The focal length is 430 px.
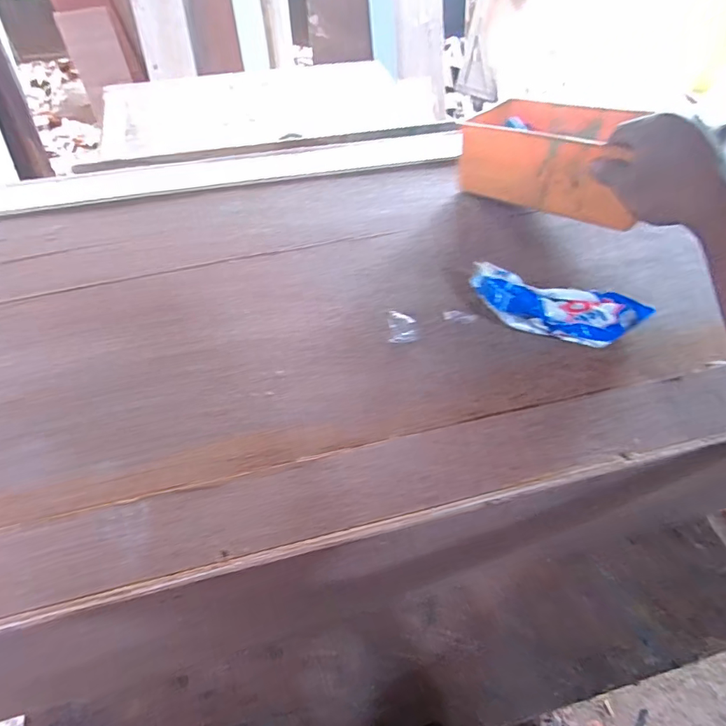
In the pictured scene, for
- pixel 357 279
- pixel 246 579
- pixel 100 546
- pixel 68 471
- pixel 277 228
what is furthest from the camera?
pixel 246 579

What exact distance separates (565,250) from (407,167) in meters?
0.257

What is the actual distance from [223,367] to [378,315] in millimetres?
168

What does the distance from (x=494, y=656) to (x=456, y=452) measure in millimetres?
530

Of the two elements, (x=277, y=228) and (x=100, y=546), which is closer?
(x=100, y=546)

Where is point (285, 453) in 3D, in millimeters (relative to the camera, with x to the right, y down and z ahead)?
(-66, 78, 358)

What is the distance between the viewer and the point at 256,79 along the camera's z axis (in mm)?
2334

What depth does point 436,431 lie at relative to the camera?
1.245ft

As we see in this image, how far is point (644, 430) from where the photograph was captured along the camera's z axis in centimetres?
38.8

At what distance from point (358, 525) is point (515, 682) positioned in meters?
0.573

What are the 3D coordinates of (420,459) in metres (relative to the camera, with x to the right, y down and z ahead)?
(0.048, 0.082, 0.360)

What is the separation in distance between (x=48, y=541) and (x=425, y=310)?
0.392 m

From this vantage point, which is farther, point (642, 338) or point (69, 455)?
point (642, 338)

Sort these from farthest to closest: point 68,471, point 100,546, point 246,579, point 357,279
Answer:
point 246,579, point 357,279, point 68,471, point 100,546

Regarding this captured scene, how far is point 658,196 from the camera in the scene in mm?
415

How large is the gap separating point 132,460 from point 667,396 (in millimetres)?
481

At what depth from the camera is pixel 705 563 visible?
2.531 ft

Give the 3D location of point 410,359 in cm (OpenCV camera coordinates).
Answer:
(4.7, -0.2, 43.2)

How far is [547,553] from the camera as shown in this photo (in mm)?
758

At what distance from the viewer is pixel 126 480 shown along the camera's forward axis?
0.336 m

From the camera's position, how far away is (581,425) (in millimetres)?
393

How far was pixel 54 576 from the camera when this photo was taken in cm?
28.7

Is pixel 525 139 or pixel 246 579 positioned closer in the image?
pixel 525 139
